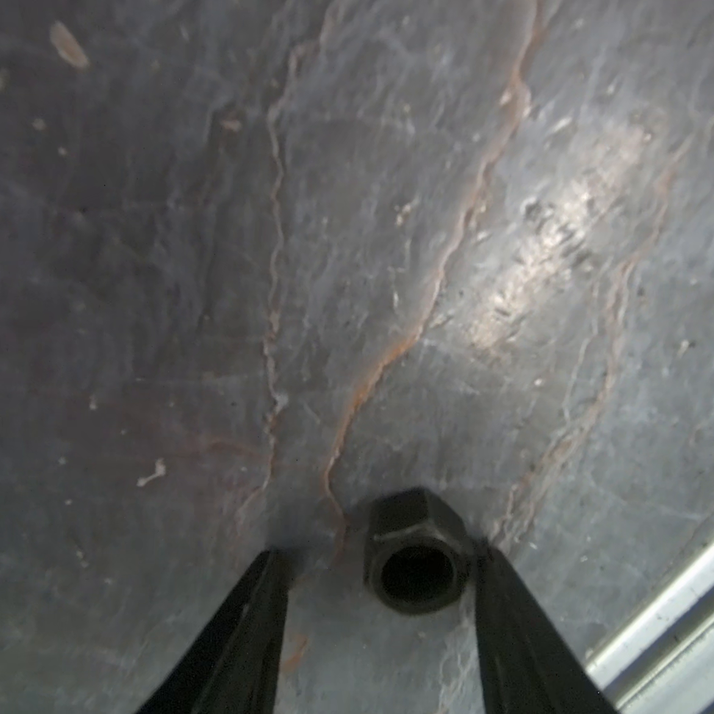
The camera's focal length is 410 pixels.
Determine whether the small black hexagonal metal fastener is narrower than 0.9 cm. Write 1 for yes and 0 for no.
0
